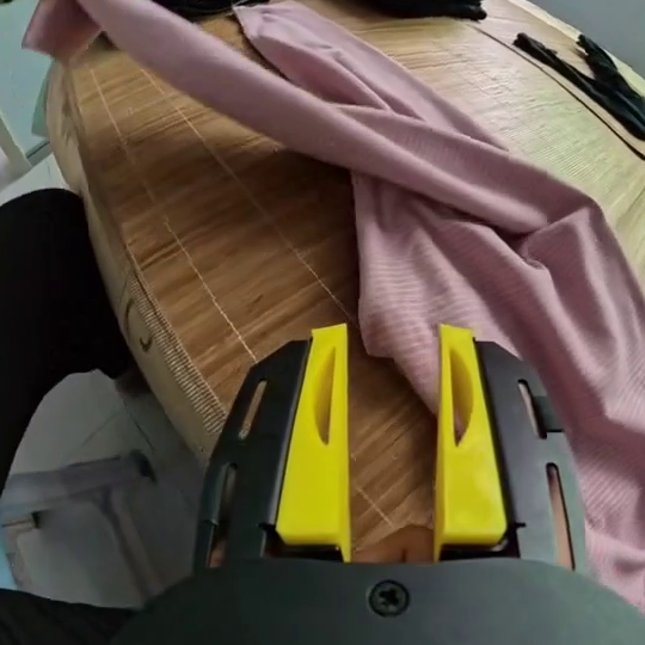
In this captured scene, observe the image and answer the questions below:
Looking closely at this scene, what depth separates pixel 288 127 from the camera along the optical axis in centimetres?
23.7

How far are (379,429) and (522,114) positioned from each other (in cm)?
48.0

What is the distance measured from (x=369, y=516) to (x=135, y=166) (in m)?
0.357

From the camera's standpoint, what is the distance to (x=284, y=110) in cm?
22.7

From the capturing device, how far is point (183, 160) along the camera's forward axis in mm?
289

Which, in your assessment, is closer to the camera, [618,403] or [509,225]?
[618,403]

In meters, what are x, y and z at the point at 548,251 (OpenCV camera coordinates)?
(0.187, -0.063, 0.233)

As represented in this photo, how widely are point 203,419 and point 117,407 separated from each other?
0.743 m

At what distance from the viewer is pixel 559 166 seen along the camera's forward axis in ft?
1.065

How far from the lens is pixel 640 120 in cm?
40.7

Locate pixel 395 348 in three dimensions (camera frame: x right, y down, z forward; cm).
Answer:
(4.5, 1.6, 20.0)

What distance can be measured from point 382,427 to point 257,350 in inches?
3.66

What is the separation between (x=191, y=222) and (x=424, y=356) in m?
0.206

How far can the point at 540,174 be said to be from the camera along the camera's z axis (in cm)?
23.0

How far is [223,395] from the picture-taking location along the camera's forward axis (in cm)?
20.3

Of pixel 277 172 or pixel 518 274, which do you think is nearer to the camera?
pixel 518 274

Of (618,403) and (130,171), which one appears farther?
(130,171)

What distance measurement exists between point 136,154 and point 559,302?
41.4 centimetres

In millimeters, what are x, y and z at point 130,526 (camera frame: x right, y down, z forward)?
(-410, 393, 550)

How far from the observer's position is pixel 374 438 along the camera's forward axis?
191 mm

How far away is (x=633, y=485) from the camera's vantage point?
157mm
